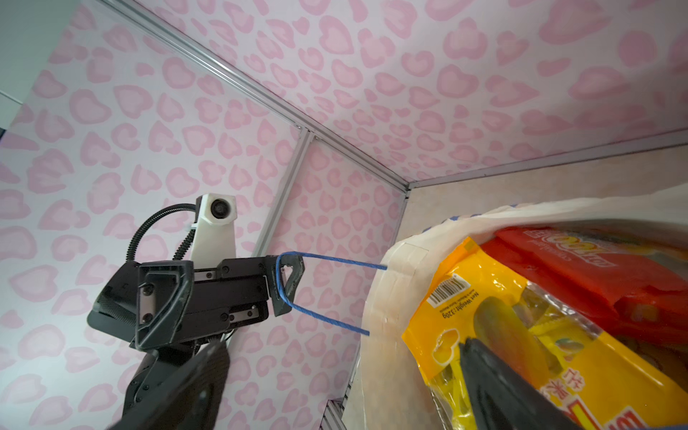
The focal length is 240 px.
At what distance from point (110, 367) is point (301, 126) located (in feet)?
2.41

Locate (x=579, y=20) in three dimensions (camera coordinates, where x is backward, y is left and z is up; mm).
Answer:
(-292, -288, 223)

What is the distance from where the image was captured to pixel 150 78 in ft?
1.92

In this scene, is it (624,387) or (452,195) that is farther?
(452,195)

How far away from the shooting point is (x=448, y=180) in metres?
0.71

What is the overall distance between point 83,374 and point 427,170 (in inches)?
38.91

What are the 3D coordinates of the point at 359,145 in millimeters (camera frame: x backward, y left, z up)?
(-774, -57, 214)

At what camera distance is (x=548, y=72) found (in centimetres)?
35.9

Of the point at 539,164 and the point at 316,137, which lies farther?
the point at 316,137

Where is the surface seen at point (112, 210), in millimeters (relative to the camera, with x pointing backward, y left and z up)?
(-560, 535, 14)

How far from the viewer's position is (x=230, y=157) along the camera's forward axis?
0.66m

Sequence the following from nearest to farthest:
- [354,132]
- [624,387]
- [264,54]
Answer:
[624,387]
[264,54]
[354,132]

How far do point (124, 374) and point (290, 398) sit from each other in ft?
1.41

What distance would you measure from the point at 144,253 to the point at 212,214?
469 mm

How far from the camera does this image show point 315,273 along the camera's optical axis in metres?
0.77

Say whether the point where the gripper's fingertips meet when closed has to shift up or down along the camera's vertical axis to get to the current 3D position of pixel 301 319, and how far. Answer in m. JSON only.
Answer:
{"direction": "down", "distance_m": 0.251}

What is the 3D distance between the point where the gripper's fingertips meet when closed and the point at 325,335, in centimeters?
76.0

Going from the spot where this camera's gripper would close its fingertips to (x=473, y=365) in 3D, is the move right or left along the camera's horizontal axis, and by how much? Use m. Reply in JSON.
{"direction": "right", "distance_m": 0.047}

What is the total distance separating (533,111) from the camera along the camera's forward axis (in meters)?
0.42

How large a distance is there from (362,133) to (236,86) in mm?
368

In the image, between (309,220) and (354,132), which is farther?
(309,220)

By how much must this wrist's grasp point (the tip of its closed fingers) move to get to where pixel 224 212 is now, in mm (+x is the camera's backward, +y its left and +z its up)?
(-183, 134, 54)

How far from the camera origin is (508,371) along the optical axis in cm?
7.3

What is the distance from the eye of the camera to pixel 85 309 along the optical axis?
53.9 centimetres

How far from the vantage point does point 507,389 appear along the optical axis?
0.07 m

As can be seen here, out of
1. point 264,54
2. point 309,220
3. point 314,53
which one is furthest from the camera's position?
point 309,220

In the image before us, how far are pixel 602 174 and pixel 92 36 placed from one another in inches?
41.46
